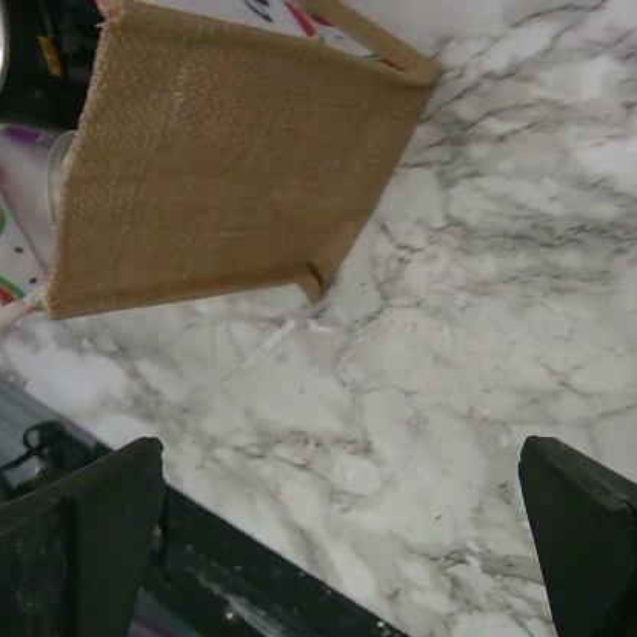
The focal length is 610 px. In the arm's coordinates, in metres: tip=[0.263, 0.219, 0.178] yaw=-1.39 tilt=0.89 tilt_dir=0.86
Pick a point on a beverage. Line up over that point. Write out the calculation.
Beverage: pixel (10, 60)
Spot straight below the gripper: (569, 345)
Offset right in the image ≈ -0.184 m
Offset up in the image ≈ 0.119 m
Image right, in the arm's axes = (cos(yaw), sin(yaw)) = (cos(-1.39), sin(-1.39)) = (0.180, -0.984)
Image up, in the arm's axes = (-sin(yaw), cos(yaw)) = (0.984, 0.180)
Move = offset right × image right + offset up × image up = -0.184 × (0.180, -0.984) + 0.119 × (0.984, 0.180) = (0.084, 0.202) m
New position = tip + move = (0.263, 0.219) + (0.084, 0.202) = (0.347, 0.421) m
Distance to move = √(0.084² + 0.202²) = 0.219 m
Lined up to begin with (within 0.02 m)? 0.219 ≥ 0.02, so no
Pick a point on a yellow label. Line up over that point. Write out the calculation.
Yellow label: pixel (45, 42)
Spot straight below the gripper: (569, 345)
Offset right in the image ≈ -0.181 m
Offset up in the image ≈ 0.128 m
Image right, in the arm's axes = (cos(yaw), sin(yaw)) = (cos(-1.39), sin(-1.39)) = (0.180, -0.984)
Image up, in the arm's axes = (-sin(yaw), cos(yaw)) = (0.984, 0.180)
Move = offset right × image right + offset up × image up = -0.181 × (0.180, -0.984) + 0.128 × (0.984, 0.180) = (0.093, 0.201) m
New position = tip + move = (0.263, 0.219) + (0.093, 0.201) = (0.356, 0.420) m
Distance to move = √(0.093² + 0.201²) = 0.221 m
Lined up to begin with (within 0.02 m)? 0.221 ≥ 0.02, so no
